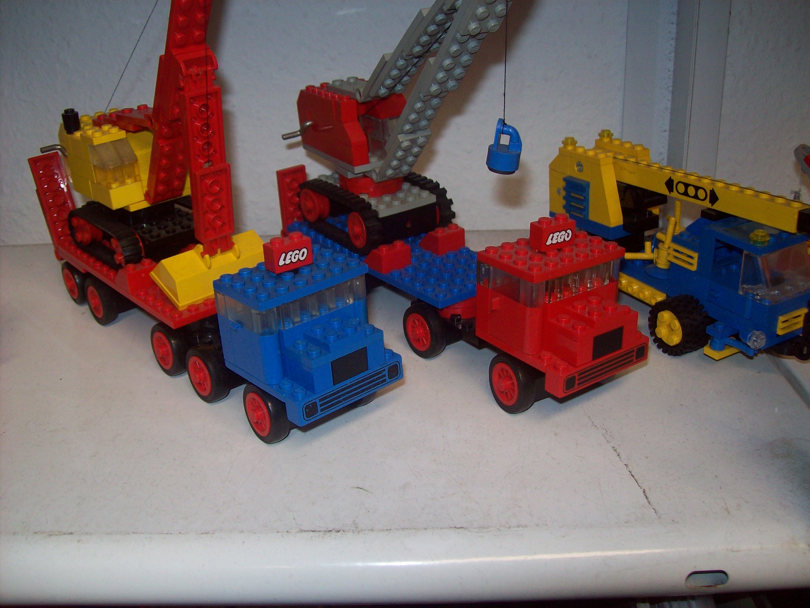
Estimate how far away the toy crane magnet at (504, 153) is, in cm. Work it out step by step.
Opposite edges: (503, 119), (494, 172)
Real span ≈ 2.0 cm
Apparent span = √((503 - 494)² + (172 - 119)²) = 54 px
Focal length ≈ 840 px
Distance = focal length · real span / apparent span = 840 · 2.0 / 54 = 31.1 cm
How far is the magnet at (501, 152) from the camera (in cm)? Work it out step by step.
Opposite edges: (503, 119), (495, 172)
Real span ≈ 2.0 cm
Apparent span = √((503 - 495)² + (172 - 119)²) = 54 px
Distance = focal length · real span / apparent span = 840 · 2.0 / 54 = 31.1 cm
